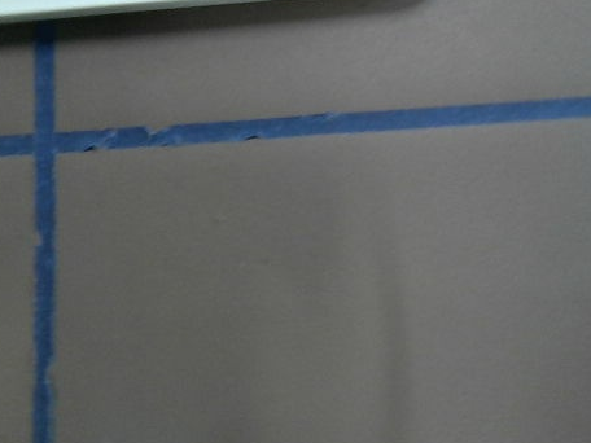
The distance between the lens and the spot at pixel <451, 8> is 289 millimeters.
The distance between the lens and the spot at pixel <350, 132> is 282 millimeters.
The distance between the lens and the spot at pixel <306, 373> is 271 millimeters.
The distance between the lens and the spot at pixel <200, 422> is 269 millimeters.
